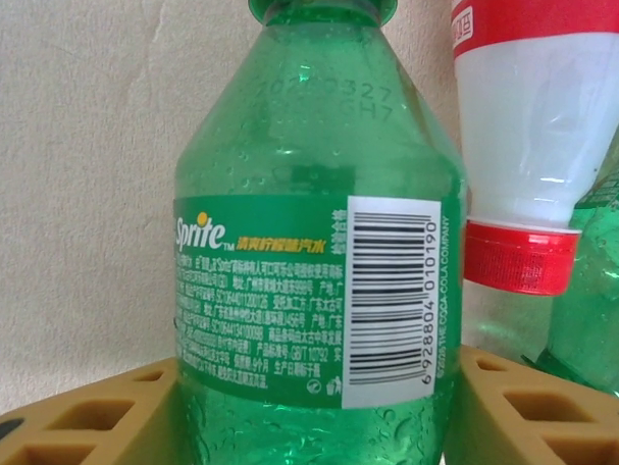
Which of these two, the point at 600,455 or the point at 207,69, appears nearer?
the point at 600,455

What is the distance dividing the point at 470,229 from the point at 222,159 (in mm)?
72

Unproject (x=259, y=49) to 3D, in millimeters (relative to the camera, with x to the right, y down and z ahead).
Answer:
(-10, -37, 80)

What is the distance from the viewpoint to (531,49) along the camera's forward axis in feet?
0.30

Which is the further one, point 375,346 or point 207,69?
point 207,69

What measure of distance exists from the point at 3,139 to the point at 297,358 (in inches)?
4.14

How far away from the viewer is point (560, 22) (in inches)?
3.43

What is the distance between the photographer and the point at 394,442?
0.221ft

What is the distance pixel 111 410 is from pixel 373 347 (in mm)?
49

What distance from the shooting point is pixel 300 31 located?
0.08m

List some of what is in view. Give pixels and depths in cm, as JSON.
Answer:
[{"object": "green Sprite bottle", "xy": [295, 136], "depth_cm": 6.6}]

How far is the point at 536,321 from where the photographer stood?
0.13 m

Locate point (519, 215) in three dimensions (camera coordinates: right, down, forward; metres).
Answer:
(0.053, -0.004, 0.100)

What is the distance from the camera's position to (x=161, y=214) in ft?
0.38

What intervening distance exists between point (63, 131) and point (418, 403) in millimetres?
114

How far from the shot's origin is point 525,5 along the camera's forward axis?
0.295 feet

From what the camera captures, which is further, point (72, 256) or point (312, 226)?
point (72, 256)

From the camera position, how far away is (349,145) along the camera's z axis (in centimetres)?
6.5
